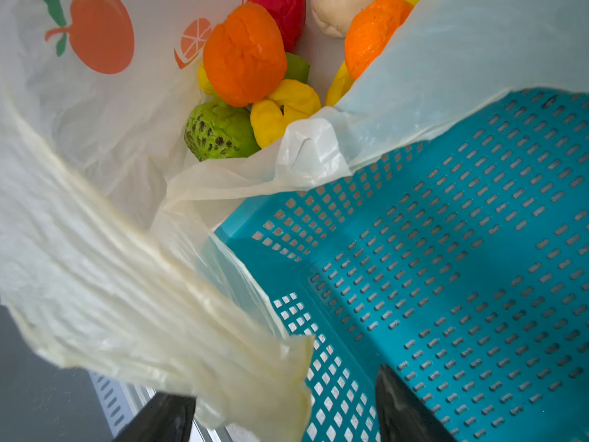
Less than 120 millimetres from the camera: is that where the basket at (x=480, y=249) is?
No.
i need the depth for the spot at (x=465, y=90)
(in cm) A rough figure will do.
12
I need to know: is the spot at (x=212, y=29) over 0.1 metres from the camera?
Yes.
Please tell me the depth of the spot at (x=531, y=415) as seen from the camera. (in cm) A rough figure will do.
18
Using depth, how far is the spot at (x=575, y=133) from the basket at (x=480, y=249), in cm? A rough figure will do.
11
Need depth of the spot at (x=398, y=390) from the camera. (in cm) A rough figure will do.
7
